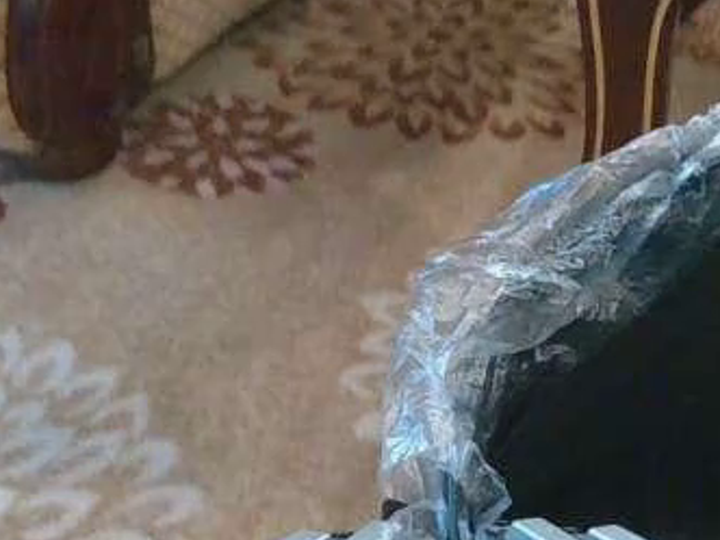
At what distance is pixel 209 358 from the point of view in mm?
725

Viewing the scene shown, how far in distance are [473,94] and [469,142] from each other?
123 millimetres

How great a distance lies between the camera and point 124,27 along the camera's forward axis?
0.873 metres

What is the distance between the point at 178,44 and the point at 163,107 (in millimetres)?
79

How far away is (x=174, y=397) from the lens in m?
0.689

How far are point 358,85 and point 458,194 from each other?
25.6 centimetres

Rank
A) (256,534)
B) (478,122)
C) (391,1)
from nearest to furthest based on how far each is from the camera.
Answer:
1. (256,534)
2. (478,122)
3. (391,1)

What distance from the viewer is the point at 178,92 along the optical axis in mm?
1068

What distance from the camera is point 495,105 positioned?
3.643ft

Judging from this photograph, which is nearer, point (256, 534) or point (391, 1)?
point (256, 534)

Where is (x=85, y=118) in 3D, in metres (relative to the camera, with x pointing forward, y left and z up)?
(0.849, 0.264, 0.146)

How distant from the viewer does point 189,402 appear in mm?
686

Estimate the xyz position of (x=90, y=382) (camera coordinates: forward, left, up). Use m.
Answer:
(0.695, 0.216, -0.091)

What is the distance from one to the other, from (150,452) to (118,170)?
1.270ft

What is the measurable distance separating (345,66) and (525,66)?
25.4 cm

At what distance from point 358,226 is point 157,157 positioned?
24.4 centimetres

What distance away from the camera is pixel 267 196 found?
91.3 centimetres

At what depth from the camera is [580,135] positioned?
1067 mm

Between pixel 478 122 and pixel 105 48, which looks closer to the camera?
pixel 105 48

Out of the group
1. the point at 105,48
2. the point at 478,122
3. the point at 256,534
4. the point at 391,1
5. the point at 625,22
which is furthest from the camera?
the point at 391,1

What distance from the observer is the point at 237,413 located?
68.2 centimetres

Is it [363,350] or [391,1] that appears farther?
[391,1]

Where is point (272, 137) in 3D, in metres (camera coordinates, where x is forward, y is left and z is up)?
(1.006, 0.099, 0.151)
